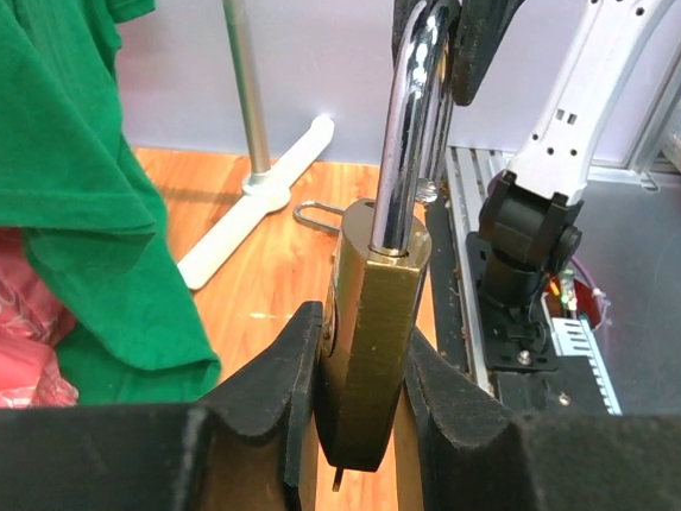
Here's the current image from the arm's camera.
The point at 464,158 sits 75.8 centimetres from the camera.
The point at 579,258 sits 59.8 centimetres from the camera.
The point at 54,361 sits 39.8 centimetres from the camera.
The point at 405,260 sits 8.3 centimetres from the camera.
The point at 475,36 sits 8.9 centimetres from the camera.
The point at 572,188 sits 41.4 centimetres from the camera.
